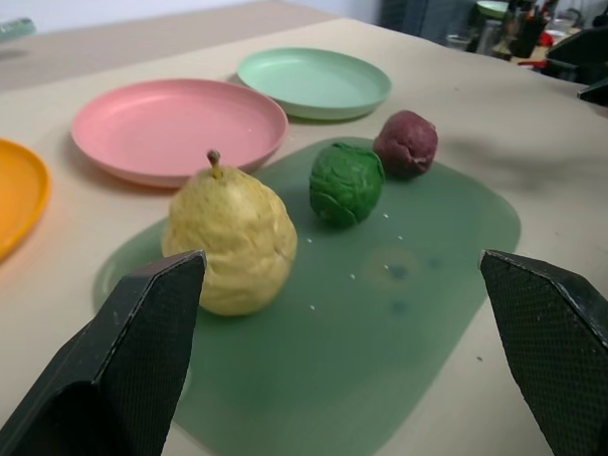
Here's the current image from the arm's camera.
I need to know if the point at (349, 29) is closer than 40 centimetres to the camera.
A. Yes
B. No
B
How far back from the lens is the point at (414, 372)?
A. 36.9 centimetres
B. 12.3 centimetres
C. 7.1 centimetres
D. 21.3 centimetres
D
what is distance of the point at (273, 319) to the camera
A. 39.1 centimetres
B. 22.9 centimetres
B
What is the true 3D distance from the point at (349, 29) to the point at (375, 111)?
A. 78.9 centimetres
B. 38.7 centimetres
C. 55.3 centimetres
B
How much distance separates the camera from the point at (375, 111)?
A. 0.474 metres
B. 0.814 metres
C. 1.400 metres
A
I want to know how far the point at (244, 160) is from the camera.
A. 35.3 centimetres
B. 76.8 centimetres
A
